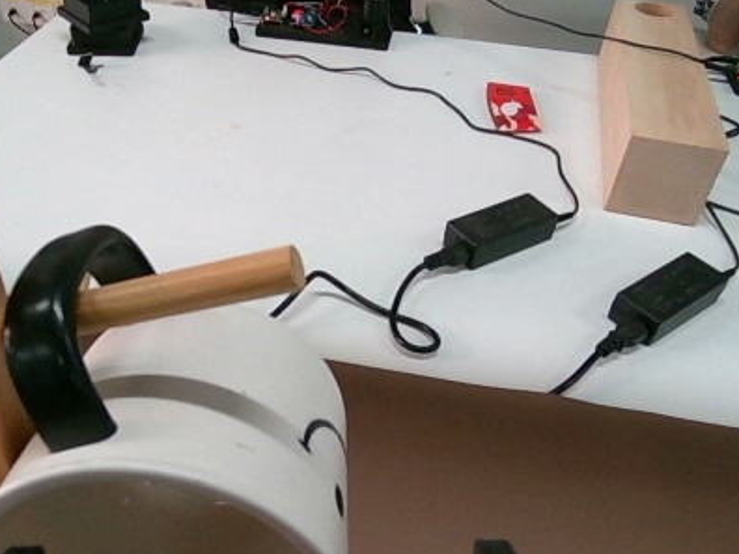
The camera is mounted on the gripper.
**Question:** Find the distance between the surface at (x=644, y=232) and the camera. (in inches)
**Answer:** 30

**Question:** Taking the surface at (x=34, y=443) as the closer one, how much farther is the surface at (x=665, y=304) (inches)?
**Answer:** 18

**Question:** From the camera, how far is the surface at (x=489, y=413) (inches)?
**Answer:** 22

